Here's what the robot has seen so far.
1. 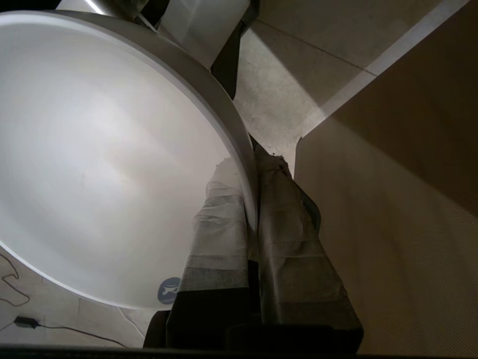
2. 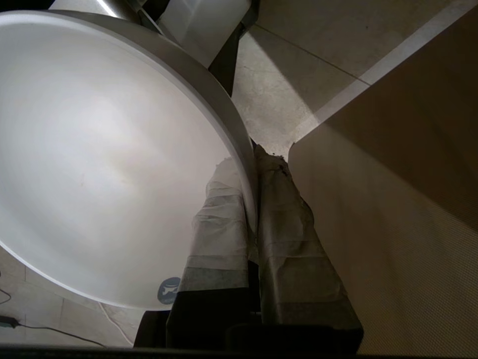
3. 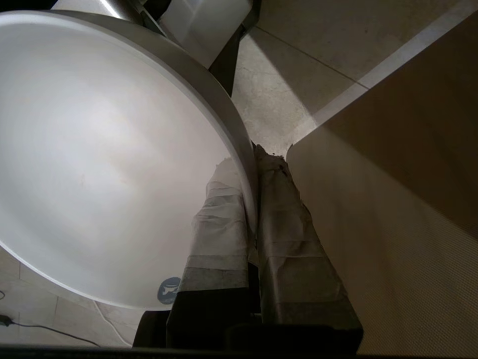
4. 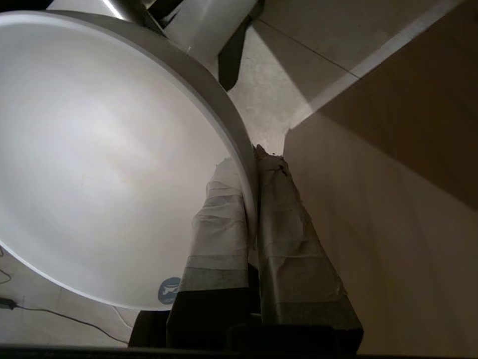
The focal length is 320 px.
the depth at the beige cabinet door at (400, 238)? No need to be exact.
31cm.
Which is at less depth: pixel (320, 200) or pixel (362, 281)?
Pixel (362, 281).
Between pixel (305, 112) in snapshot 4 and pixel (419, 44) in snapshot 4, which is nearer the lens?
Pixel (419, 44) in snapshot 4.
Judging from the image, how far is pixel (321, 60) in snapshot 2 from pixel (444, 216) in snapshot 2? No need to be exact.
42cm.
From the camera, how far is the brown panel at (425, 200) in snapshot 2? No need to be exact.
32cm.
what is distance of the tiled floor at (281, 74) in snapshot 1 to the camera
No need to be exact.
65cm.
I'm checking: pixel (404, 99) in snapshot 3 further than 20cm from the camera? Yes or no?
Yes.
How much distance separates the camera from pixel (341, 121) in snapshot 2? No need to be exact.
59cm.
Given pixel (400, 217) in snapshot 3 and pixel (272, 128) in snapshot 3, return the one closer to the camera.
Pixel (400, 217) in snapshot 3.
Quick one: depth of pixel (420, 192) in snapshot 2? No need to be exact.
34cm.
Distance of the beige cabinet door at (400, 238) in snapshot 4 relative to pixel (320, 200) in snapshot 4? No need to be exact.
16cm.
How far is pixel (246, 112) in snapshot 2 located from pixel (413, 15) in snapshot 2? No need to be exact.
34cm.
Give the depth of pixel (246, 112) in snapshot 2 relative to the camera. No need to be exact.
70cm.
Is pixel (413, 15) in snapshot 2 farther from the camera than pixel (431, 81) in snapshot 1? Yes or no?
Yes.
